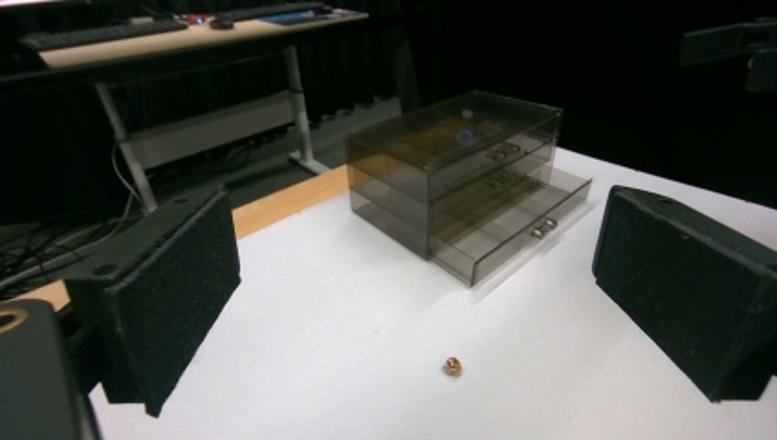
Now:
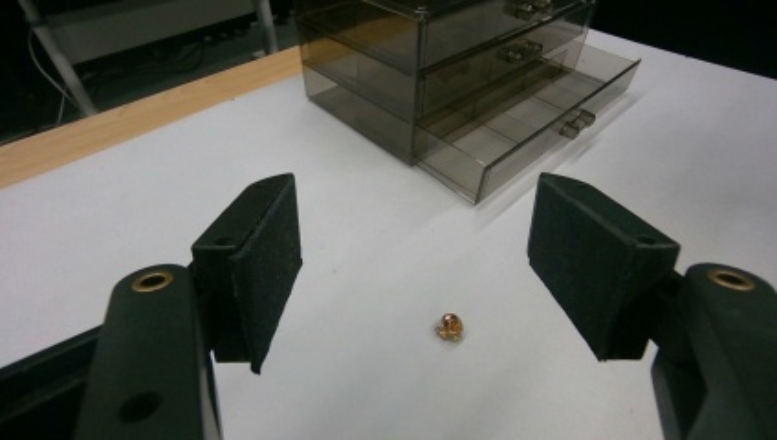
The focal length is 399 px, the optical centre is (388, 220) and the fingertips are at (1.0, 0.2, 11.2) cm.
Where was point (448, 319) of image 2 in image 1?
[451, 361]
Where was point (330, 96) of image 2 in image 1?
[368, 209]
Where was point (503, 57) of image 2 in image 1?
[488, 184]
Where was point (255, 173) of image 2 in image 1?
[317, 267]
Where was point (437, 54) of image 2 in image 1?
[441, 188]
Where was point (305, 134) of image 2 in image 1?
[350, 238]
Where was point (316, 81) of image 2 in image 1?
[358, 199]
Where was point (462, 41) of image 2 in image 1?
[458, 178]
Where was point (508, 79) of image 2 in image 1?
[496, 195]
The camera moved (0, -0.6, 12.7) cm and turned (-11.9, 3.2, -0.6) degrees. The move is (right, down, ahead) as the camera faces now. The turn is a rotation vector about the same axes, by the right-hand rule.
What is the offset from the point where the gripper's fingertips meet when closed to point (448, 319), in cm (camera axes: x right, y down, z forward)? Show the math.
Same point in image 1: (451, 361)
Lens distortion: small
Corrected for the turn = (451, 361) rotated by (11.9, -3.2, 0.6) degrees = (425, 273)
Shift in y = 273 − 319 = -46 px
Pixels from centre = 273 − 220 = 53 px
Depth = (focal length × move down − pixels from centre × move ahead) ÷ shift = (399 × (-0.6) − 53 × 12.7) ÷ (-46) = (-239.4 − 673.1) ÷ (-46) = -912.5 ÷ (-46) = 19.8 cm
Right of the camera = (x − centre x) × depth ÷ focal length = (448 − 388) × 19.8 ÷ 399 = 3.0 cm
Down from the camera = (y − centre y) × depth ÷ focal length = (319 − 220) × 19.8 ÷ 399 = 4.9 cm
Offset = (right, down, depth) − fingertips = (3.0, 4.9, 19.8) − (1.0, 0.2, 11.2) = (2.0, 4.7, 8.6) cm
Is that point where the fingertips would close? no
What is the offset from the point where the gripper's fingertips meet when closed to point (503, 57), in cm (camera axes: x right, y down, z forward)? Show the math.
Same point in image 1: (488, 184)
Lens distortion: small
Corrected for the turn = (488, 184) rotated by (11.9, -3.2, 0.6) degrees = (469, 100)
Shift in y = 100 − 57 = 43 px
Pixels from centre = 100 − 220 = -120 px
Depth = (focal length × move down − pixels from centre × move ahead) ÷ shift = (399 × (-0.6) − (-120) × 12.7) ÷ 43 = (-239.4 − (-1524)) ÷ 43 = 1284.6 ÷ 43 = 29.9 cm
Right of the camera = (x − centre x) × depth ÷ focal length = (503 − 388) × 29.9 ÷ 399 = 8.6 cm
Down from the camera = (y − centre y) × depth ÷ focal length = (57 − 220) × 29.9 ÷ 399 = -12.2 cm
Offset = (right, down, depth) − fingertips = (8.6, -12.2, 29.9) − (1.0, 0.2, 11.2) = (7.6, -12.4, 18.7) cm
Is that point where the fingertips would close? no
